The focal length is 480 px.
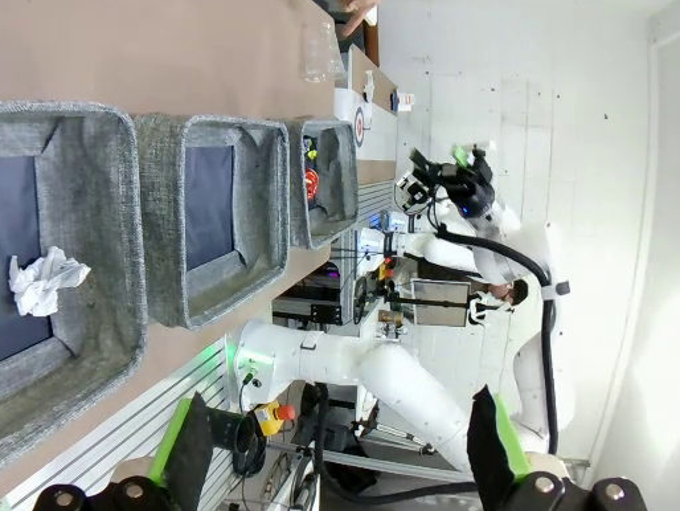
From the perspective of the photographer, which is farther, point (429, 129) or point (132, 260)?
point (429, 129)

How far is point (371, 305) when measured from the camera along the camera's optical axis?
7.827 ft

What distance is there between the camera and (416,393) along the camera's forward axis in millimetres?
938

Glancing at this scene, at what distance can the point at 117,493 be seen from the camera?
0.291 feet

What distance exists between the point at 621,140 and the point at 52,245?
3.63 metres

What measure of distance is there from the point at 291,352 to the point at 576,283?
9.817ft

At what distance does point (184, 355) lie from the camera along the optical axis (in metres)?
0.60

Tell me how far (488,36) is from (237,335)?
10.238 ft

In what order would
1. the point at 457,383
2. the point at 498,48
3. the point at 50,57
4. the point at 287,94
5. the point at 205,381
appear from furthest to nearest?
1. the point at 457,383
2. the point at 498,48
3. the point at 205,381
4. the point at 287,94
5. the point at 50,57

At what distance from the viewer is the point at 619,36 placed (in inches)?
112.54

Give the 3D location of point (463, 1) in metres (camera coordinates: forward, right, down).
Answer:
(3.182, 0.943, -1.896)

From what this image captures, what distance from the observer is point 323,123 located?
842mm

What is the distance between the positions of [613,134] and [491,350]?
6.267 ft

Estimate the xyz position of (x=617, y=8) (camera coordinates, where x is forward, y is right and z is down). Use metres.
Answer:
(2.748, 2.021, -1.796)

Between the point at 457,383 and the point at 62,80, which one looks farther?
the point at 457,383

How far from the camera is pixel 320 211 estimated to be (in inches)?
41.05

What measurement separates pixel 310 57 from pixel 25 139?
28.33 inches

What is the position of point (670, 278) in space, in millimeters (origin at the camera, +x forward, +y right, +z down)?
(2641, 2176, 122)

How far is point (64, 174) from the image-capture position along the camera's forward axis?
1.183 feet

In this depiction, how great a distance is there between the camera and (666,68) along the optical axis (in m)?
2.63

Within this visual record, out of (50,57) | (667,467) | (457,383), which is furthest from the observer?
(457,383)

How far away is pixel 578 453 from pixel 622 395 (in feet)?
2.42
